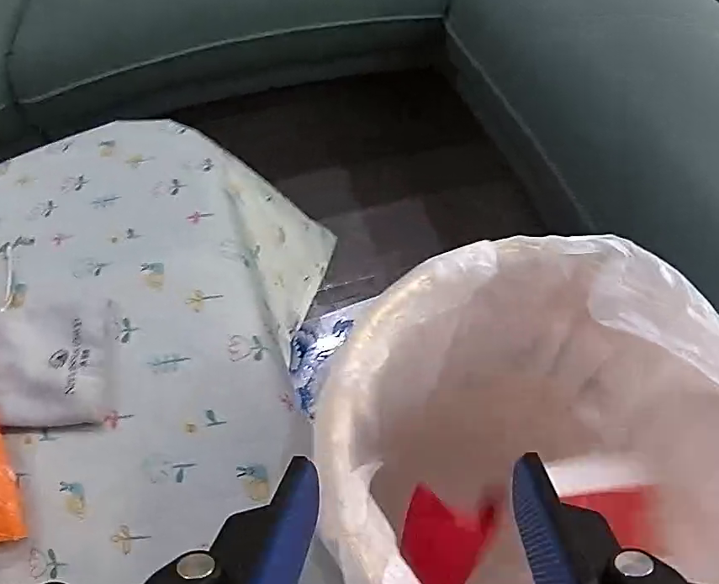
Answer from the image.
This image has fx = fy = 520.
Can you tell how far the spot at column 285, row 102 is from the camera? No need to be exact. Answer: Estimated at 105 cm.
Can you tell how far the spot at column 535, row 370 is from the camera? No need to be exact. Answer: Estimated at 36 cm.
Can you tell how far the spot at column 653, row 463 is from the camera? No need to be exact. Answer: Estimated at 30 cm.
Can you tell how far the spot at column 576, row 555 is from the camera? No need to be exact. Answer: Estimated at 8 cm.
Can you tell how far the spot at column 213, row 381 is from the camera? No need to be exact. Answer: Estimated at 26 cm.
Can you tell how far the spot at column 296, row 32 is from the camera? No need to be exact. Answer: Estimated at 70 cm.
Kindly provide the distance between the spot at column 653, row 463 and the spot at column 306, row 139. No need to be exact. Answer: Approximately 87 cm.
